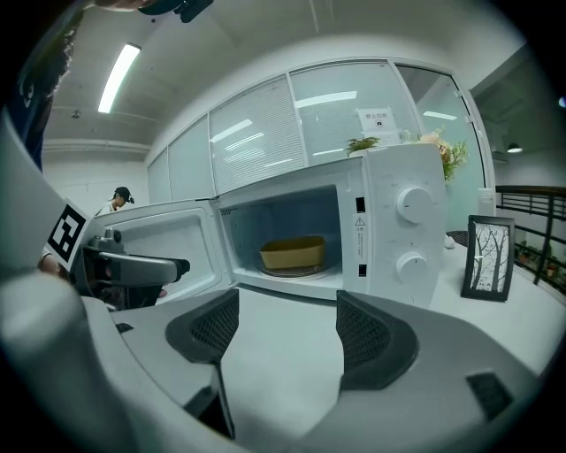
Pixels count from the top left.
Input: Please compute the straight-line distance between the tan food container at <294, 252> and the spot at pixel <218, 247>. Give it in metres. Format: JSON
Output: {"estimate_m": 0.192}
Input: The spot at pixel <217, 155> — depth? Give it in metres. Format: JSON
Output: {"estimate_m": 1.377}
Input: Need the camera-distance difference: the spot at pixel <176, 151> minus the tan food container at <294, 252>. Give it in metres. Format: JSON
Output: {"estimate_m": 1.304}
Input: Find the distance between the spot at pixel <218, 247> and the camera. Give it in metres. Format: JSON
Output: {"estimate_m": 0.323}
